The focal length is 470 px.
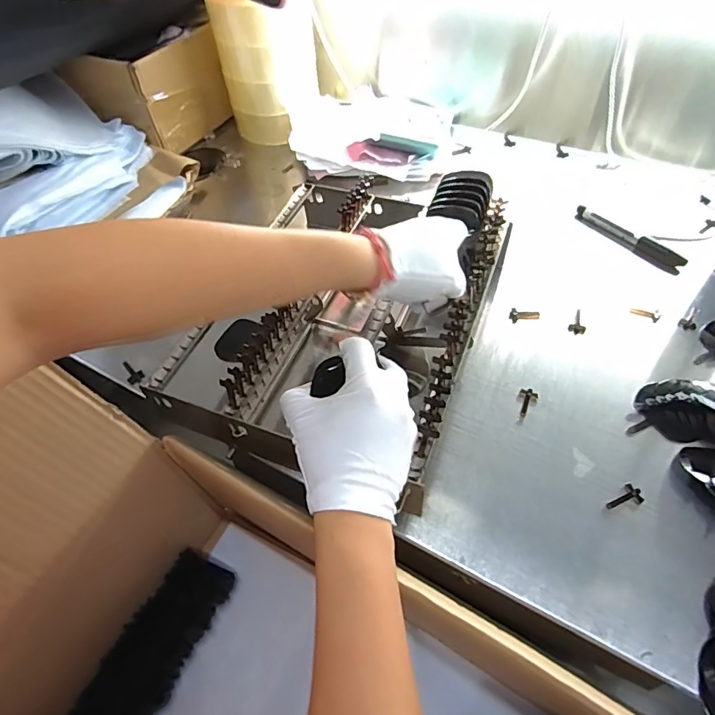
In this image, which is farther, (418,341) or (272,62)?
(272,62)

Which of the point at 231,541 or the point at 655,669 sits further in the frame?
the point at 231,541

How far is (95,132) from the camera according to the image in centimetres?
63.2

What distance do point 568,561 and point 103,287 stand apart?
0.358 m

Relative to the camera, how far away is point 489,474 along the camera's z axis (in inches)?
15.30

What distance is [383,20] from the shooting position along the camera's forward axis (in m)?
0.740

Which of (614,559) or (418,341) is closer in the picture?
(614,559)

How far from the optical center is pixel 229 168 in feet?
2.322

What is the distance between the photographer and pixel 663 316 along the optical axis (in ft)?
1.577

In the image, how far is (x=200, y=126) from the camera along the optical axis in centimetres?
73.4

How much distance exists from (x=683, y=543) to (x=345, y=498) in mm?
269

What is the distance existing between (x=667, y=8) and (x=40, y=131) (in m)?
0.796

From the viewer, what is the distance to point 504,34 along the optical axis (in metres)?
0.682

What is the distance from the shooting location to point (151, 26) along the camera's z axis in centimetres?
71.2

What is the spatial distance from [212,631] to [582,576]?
0.337 m

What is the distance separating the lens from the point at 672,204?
0.588 meters

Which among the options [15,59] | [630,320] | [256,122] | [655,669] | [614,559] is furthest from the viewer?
[256,122]

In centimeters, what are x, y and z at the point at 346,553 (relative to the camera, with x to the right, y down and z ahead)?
(-0.6, 11.0, 26.3)

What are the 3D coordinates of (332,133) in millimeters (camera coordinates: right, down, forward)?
(-40, -362, 759)

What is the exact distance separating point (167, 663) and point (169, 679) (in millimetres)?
13

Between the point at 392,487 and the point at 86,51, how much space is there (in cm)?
68.8

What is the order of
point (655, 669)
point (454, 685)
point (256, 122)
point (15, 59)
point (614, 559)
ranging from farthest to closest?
point (256, 122) → point (15, 59) → point (454, 685) → point (614, 559) → point (655, 669)

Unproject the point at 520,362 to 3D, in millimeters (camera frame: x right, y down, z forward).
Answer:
(158, 5, 454)
